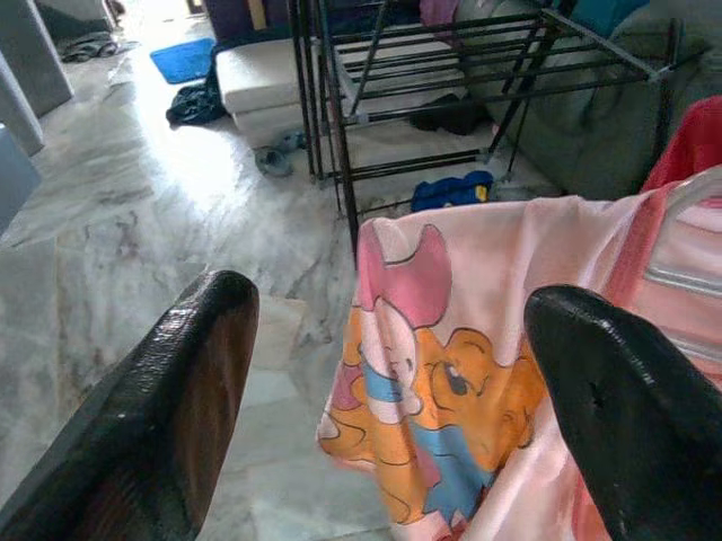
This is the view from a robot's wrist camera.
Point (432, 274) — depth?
27.0 cm
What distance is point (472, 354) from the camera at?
27.9 cm
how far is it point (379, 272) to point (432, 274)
3.6 cm
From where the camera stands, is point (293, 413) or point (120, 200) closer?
point (293, 413)
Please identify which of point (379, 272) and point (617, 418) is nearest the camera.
point (617, 418)
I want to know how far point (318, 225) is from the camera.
122.4 cm
